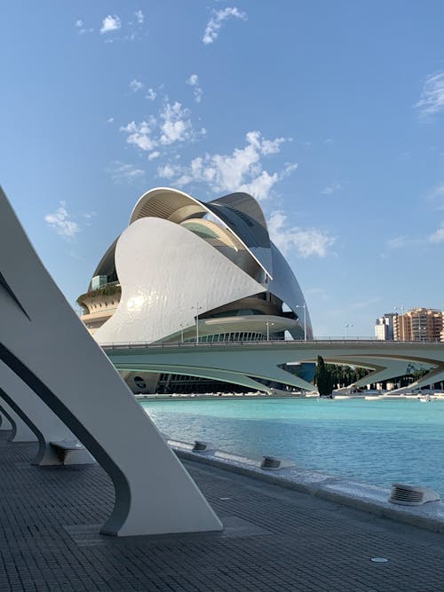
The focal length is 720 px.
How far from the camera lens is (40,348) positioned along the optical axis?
20.3 feet

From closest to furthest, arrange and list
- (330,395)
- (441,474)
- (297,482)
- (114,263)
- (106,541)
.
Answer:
1. (106,541)
2. (297,482)
3. (441,474)
4. (330,395)
5. (114,263)

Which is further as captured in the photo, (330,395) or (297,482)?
(330,395)

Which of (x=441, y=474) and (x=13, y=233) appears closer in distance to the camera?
(x=13, y=233)

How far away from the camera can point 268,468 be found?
1127 centimetres

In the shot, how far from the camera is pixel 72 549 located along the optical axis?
618cm

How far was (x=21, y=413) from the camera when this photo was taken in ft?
41.8

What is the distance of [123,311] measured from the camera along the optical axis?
209 feet

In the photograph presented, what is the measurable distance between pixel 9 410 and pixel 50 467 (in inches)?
250

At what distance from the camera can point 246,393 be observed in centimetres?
6266

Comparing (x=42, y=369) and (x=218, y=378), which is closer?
(x=42, y=369)

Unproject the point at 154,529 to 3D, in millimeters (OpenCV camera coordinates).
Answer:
(-625, 2178, 6715)

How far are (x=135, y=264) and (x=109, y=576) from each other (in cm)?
5979

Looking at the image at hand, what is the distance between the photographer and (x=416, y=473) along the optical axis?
14664mm

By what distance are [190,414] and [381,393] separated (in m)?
29.7

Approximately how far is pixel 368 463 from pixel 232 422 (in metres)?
12.5

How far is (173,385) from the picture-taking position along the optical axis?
214ft

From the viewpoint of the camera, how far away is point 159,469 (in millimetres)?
6695

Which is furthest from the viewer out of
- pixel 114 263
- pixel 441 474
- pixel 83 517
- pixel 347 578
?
pixel 114 263

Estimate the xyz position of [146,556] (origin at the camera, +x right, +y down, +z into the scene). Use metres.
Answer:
(-0.63, 2.15, 5.95)

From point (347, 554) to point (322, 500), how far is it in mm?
2912

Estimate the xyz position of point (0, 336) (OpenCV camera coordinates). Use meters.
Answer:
(-1.86, 0.34, 6.04)

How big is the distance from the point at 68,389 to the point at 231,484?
463 cm
